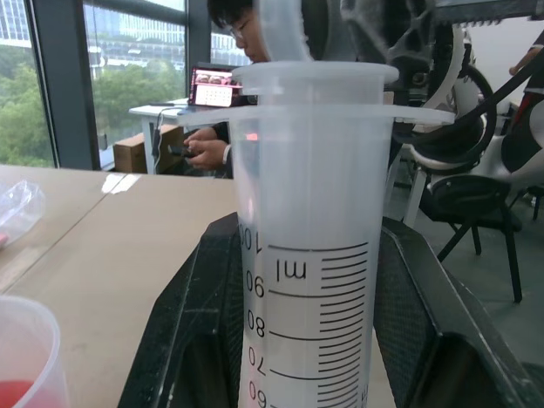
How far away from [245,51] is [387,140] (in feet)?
3.06

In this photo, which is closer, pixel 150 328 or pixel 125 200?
pixel 150 328

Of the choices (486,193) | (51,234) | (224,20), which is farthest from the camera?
(224,20)

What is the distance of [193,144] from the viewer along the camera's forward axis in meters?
0.92

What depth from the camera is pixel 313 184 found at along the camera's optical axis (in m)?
0.07

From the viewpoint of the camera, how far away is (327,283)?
73mm

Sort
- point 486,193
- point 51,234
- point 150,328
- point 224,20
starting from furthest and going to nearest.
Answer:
point 224,20, point 51,234, point 486,193, point 150,328

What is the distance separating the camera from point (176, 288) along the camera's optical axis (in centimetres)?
6.7

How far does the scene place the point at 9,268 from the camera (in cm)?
34.5

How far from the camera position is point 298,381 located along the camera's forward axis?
80mm

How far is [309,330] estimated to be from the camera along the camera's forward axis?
0.08 meters

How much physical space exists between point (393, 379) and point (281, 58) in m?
0.07

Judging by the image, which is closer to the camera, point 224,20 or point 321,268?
point 321,268

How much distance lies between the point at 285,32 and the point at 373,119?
0.95 inches

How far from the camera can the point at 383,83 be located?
0.07 metres

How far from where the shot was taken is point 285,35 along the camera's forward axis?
0.06 meters

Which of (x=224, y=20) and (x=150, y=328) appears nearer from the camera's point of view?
(x=150, y=328)

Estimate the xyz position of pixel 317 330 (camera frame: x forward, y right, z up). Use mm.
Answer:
(76, 10, -28)

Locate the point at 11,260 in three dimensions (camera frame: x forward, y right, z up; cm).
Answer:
(35.8, -27.6, -6.0)

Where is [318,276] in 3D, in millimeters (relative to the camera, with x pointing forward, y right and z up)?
(73, 10, -16)

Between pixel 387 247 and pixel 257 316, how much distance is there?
34 millimetres

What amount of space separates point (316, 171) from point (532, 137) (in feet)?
0.99
